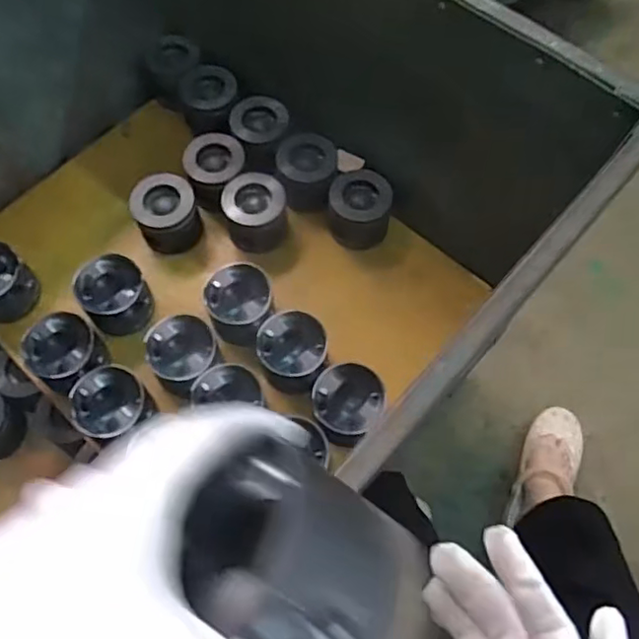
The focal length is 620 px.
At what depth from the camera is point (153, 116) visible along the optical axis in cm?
102.3

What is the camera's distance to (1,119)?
85.2 cm

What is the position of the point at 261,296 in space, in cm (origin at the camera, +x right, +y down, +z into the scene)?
(-7.7, -3.1, 82.8)

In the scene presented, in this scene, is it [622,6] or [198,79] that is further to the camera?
[622,6]

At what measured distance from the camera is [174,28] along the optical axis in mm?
984

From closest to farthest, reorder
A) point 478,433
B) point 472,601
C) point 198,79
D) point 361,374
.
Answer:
1. point 472,601
2. point 361,374
3. point 198,79
4. point 478,433

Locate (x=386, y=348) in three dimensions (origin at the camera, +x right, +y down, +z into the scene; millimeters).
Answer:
(95, 42, 882)

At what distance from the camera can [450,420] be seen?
3.635 feet

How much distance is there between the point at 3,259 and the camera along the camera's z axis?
862 mm

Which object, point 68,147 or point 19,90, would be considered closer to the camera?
point 19,90

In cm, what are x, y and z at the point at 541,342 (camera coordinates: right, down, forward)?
(41.6, 4.3, 115.2)

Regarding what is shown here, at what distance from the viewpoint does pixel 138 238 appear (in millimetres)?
896

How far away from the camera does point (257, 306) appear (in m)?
0.82

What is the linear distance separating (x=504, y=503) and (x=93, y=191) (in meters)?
0.85

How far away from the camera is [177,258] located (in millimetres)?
922

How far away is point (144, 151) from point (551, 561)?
84.0 cm

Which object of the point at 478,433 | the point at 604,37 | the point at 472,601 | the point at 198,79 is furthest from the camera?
the point at 604,37

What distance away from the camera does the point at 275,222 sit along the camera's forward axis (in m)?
0.90

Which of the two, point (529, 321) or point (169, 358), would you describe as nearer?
point (169, 358)

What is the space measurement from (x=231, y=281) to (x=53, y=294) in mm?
307

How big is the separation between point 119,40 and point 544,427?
927 millimetres

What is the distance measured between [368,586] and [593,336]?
1.03 m

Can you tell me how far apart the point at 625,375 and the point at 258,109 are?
2.581ft
